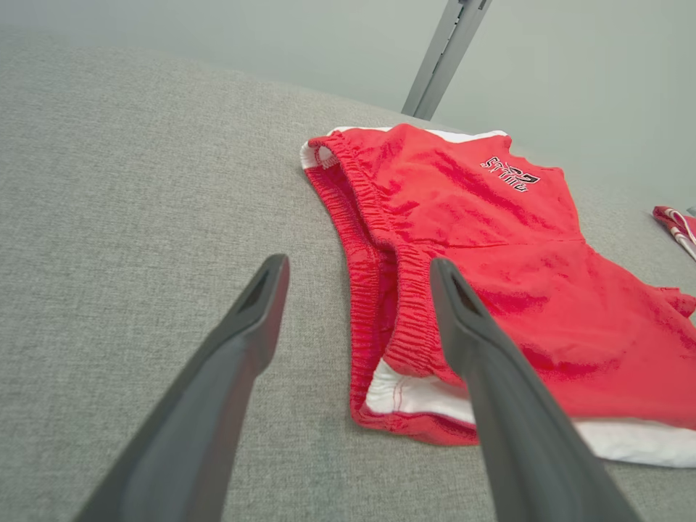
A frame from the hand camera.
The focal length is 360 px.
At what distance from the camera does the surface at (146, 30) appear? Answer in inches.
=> 21.4 in
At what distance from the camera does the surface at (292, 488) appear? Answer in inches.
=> 5.3 in
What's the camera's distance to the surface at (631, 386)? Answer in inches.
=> 8.3 in
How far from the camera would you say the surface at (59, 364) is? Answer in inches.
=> 5.2 in
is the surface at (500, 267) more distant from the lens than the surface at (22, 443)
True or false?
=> true
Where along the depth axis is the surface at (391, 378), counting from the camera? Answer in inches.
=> 5.7 in
